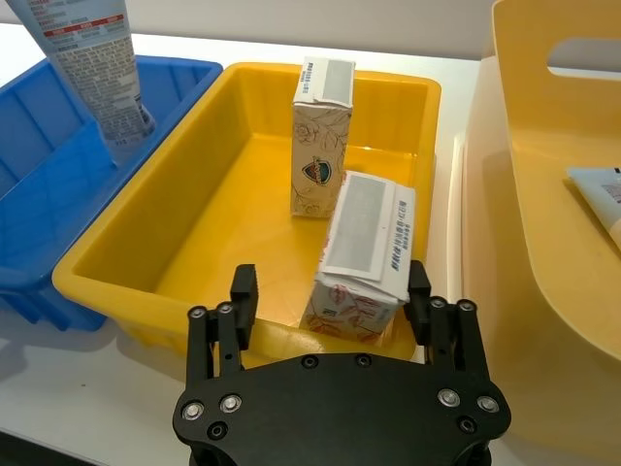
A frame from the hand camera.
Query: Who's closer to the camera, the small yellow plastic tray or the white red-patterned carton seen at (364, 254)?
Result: the white red-patterned carton
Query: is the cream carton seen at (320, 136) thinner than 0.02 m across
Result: no
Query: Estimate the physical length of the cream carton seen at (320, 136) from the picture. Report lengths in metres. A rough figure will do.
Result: 0.10 m
